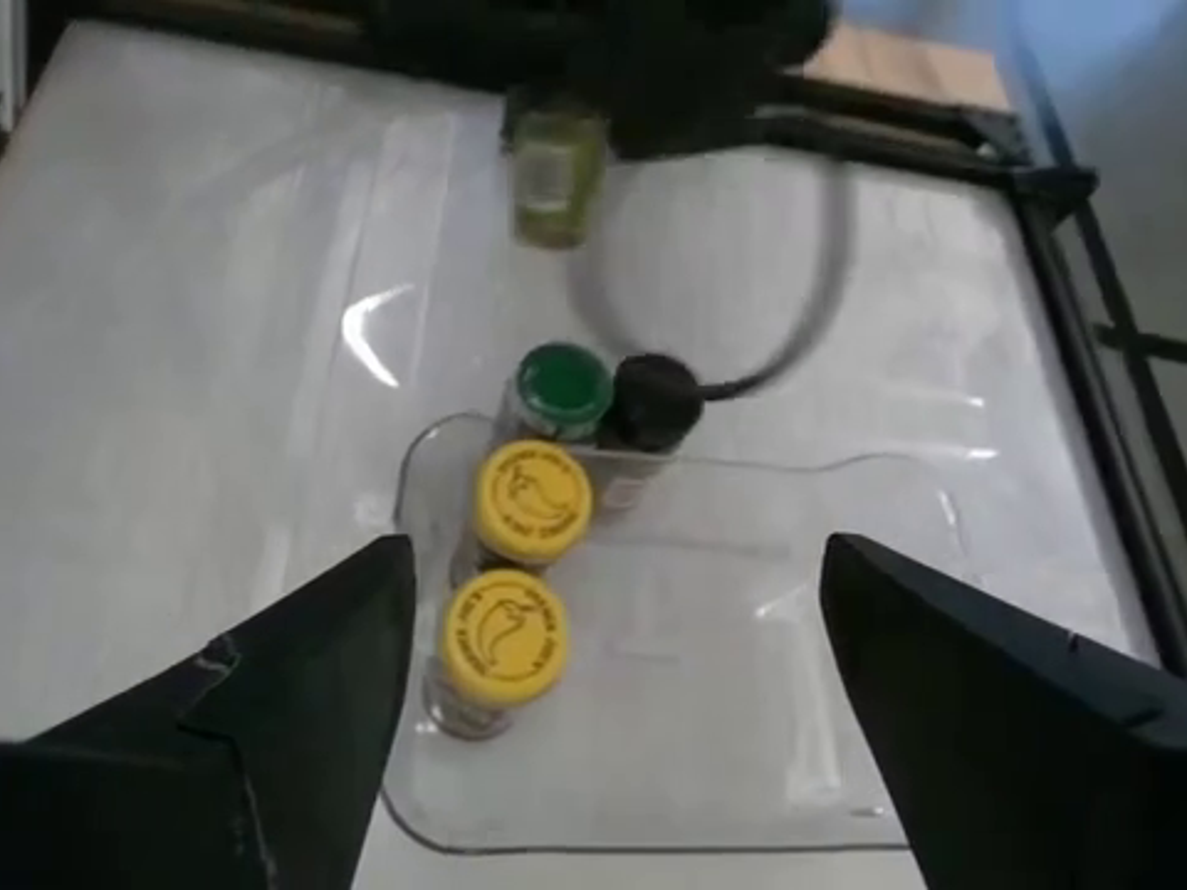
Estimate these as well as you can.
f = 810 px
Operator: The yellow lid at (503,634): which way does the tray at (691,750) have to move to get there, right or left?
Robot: Left.
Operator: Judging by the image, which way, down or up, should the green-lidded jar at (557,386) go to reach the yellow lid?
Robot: Down.
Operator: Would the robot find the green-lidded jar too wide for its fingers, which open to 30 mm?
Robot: Yes.
